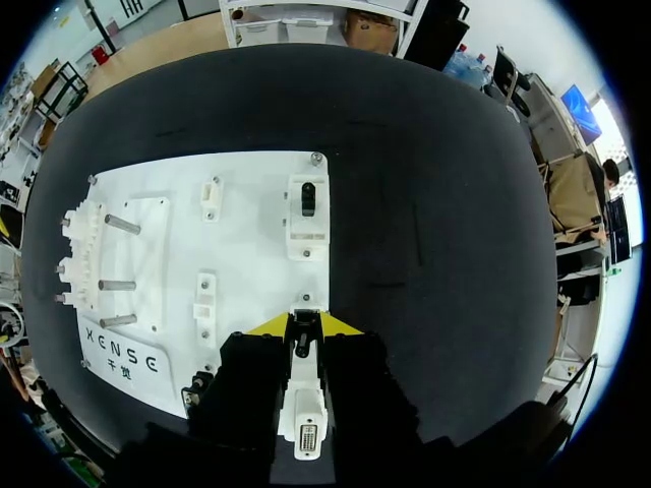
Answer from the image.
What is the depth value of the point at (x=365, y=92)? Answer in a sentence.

The point at (x=365, y=92) sits about 8.1 in away.

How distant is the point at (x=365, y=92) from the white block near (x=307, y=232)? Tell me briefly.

About 7.5 in apart.

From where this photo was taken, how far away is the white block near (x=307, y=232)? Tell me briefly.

5.6 in, roughly.

